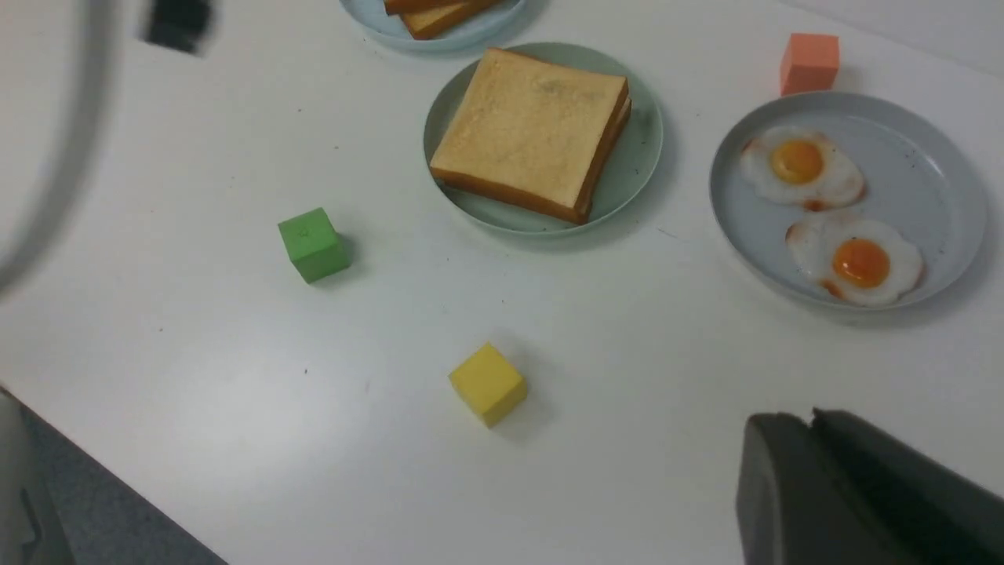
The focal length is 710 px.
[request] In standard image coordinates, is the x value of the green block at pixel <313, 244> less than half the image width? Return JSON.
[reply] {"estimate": "yes"}
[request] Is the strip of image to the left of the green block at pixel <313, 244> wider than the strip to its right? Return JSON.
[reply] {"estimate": "no"}
